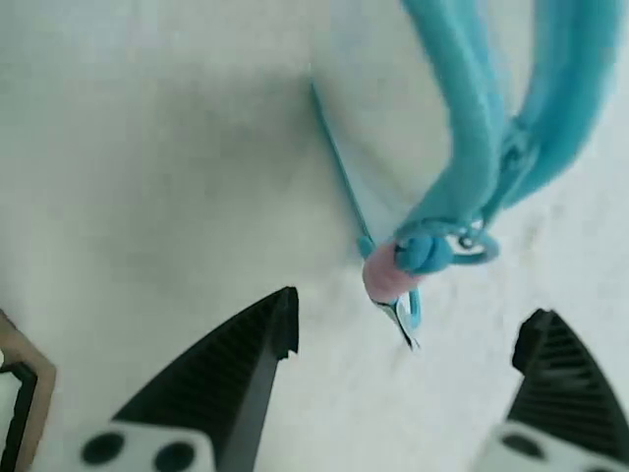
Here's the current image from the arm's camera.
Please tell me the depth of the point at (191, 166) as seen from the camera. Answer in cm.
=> That's 27.3 centimetres.
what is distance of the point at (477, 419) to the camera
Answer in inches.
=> It's about 10.3 inches away.
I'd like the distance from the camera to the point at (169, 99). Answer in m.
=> The depth is 0.278 metres.
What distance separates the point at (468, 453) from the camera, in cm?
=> The camera is 25.8 centimetres from the point at (468, 453).
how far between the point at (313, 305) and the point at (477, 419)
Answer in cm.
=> My estimate is 11.5 centimetres.
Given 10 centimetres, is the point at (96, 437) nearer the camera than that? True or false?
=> true
